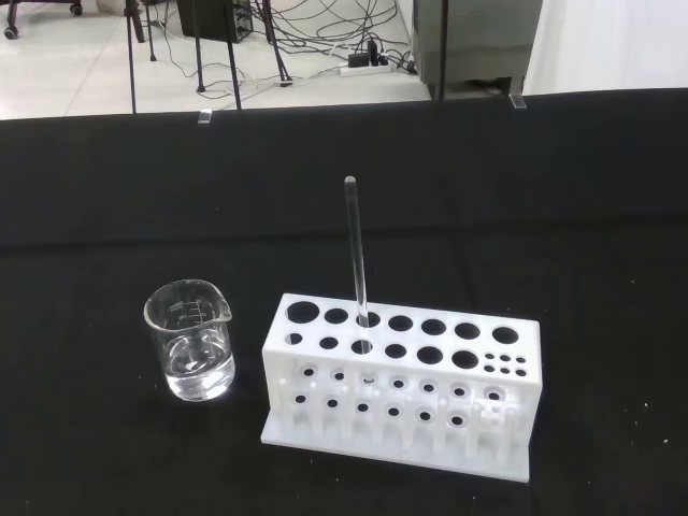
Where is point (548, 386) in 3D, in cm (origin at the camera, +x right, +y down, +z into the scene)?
(18.9, 12.0, 62.0)

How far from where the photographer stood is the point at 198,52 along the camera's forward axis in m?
2.801

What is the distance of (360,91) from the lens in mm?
2714

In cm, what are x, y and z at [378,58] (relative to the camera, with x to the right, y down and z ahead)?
(13.7, -87.1, 285.7)

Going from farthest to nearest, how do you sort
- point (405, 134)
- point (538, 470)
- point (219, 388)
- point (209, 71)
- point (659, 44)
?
point (209, 71), point (659, 44), point (405, 134), point (219, 388), point (538, 470)

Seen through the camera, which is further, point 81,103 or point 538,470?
point 81,103

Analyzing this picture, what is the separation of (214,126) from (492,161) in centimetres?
42.4

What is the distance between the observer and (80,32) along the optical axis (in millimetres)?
3246

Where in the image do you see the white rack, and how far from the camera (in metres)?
[400,383], 0.533 metres

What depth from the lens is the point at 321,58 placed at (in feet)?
9.730

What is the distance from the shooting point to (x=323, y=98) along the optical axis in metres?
2.682

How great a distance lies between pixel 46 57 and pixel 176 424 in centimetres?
293.0

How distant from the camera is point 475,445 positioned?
1.795 feet

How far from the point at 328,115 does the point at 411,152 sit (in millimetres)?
167

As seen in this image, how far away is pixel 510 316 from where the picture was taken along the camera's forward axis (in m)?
0.690

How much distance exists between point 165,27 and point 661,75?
8.311 feet

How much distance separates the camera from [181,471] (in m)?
0.561

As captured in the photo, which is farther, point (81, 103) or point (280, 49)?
point (280, 49)

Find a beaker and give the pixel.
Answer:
(191, 342)
